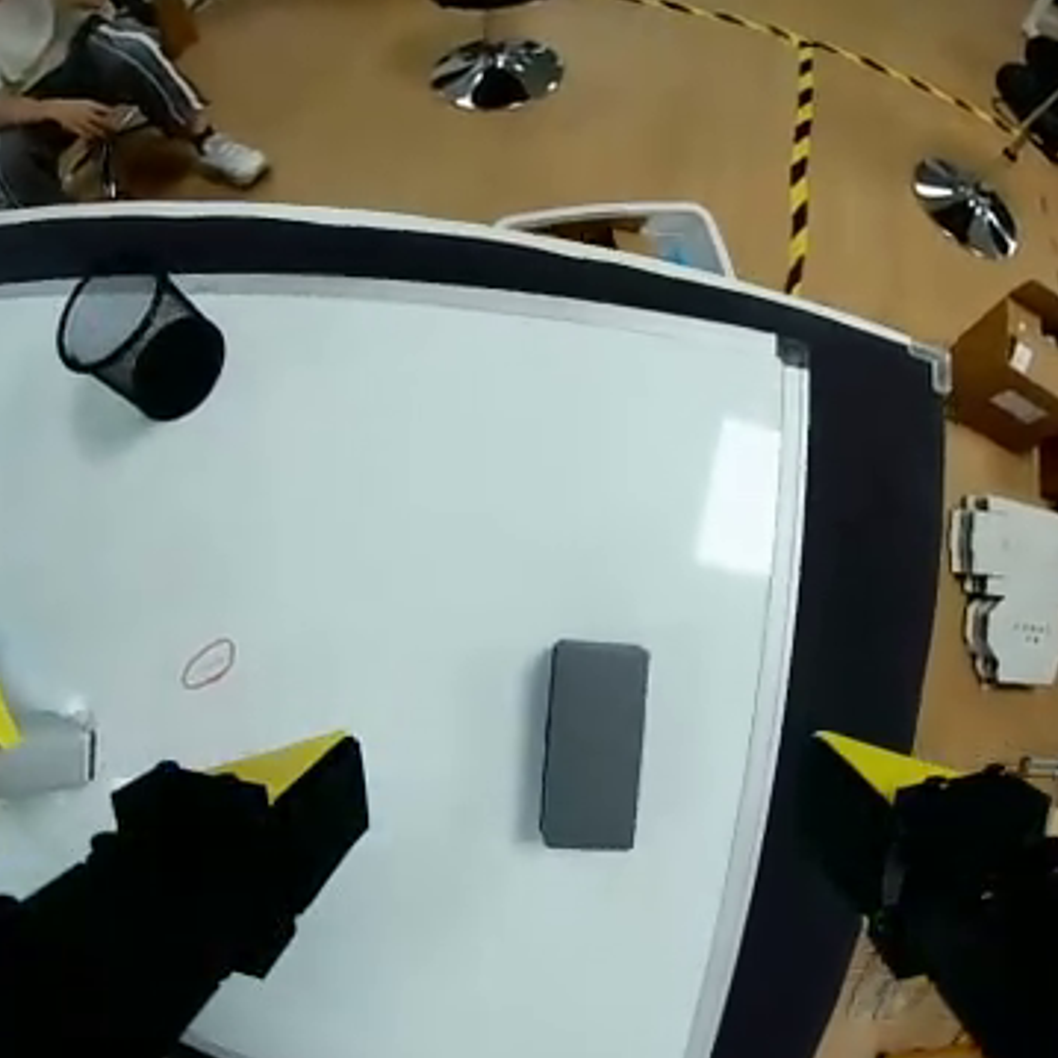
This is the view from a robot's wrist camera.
How wide is the dark eraser from the gripper's point of view? Answer in m. Tell me briefly. -> Probably around 0.048 m.
What depth would a depth sensor at the camera report for the dark eraser? Answer in m. Tell me briefly. -> The depth is 0.307 m.
